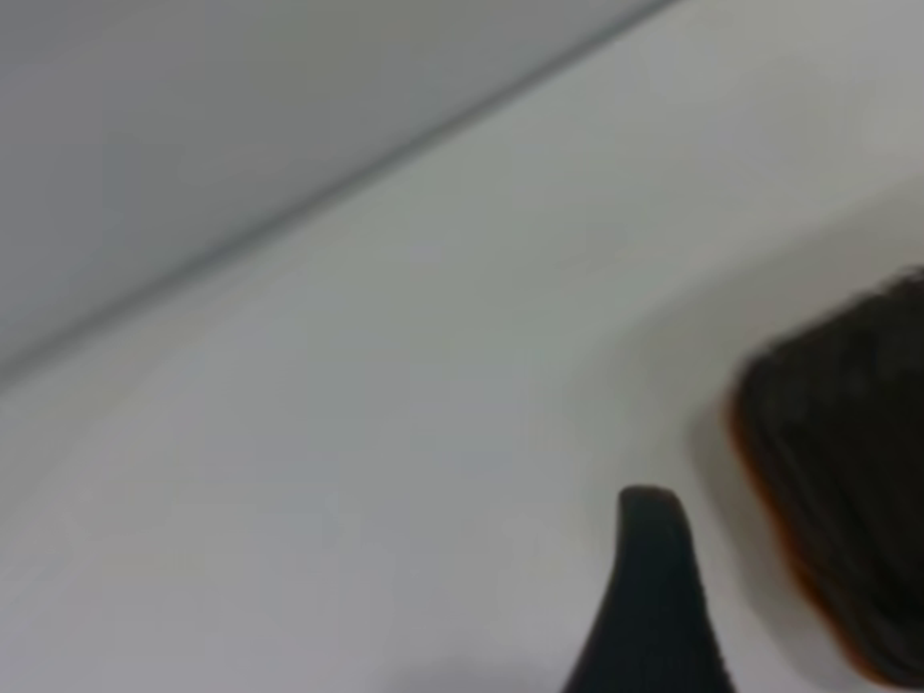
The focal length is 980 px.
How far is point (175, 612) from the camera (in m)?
0.630
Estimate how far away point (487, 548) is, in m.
0.638
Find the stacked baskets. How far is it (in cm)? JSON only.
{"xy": [897, 482], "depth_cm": 54.2}
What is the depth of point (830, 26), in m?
0.764
